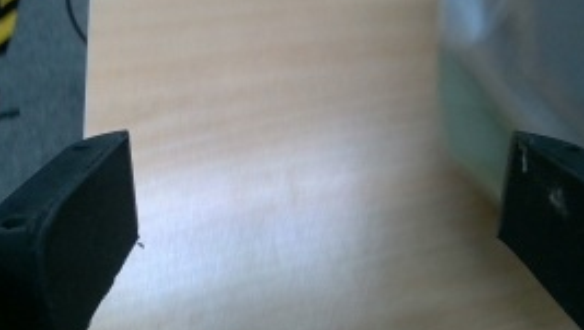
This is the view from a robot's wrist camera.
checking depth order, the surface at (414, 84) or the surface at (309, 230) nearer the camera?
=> The surface at (309, 230)
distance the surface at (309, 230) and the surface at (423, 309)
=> 4.8cm
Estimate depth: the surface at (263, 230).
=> 18.4cm
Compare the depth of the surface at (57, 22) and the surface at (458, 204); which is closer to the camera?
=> The surface at (458, 204)
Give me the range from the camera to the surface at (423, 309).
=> 17.0cm
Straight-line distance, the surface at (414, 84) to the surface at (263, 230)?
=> 10.4cm
